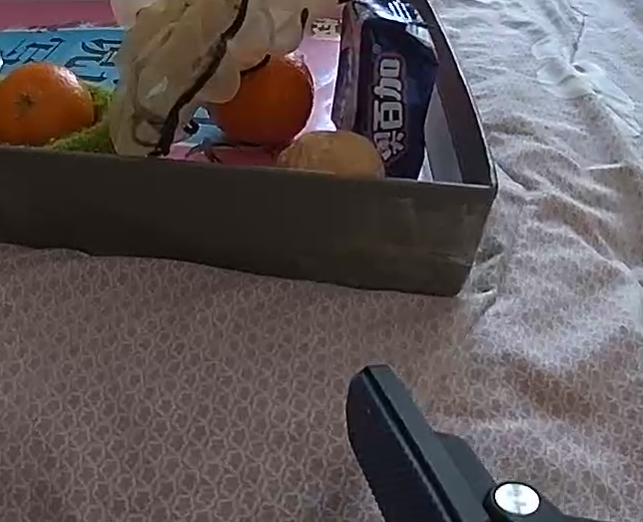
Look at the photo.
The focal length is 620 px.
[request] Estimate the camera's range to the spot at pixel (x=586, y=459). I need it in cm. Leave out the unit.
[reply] 13.8
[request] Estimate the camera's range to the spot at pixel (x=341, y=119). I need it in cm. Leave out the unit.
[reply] 20.5
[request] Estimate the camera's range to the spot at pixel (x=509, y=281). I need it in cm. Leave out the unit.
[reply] 18.9
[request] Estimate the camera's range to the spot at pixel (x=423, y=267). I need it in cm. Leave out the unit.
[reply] 17.9
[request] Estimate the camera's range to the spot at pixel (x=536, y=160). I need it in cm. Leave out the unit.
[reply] 24.7
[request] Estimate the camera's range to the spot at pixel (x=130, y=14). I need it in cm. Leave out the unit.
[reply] 17.8
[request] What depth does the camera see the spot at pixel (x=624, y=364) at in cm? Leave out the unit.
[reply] 15.8
